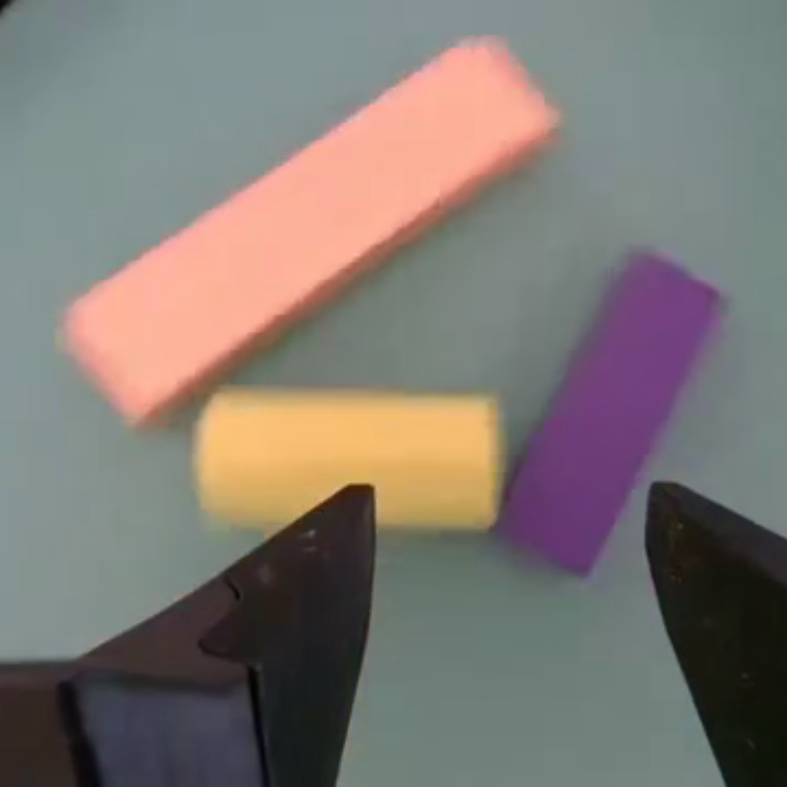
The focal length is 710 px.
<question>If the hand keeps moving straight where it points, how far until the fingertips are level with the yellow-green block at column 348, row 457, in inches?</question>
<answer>Around 1.2 in</answer>
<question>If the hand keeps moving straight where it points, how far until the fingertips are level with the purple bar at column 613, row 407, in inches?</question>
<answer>Around 2.1 in</answer>
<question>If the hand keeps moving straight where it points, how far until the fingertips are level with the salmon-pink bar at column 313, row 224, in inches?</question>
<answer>Around 2.7 in</answer>
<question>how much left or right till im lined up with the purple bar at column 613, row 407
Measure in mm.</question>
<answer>Right 27 mm</answer>
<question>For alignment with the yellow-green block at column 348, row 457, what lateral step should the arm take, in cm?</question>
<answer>Left 2.9 cm</answer>
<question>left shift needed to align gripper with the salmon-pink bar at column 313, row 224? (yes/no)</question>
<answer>Yes</answer>
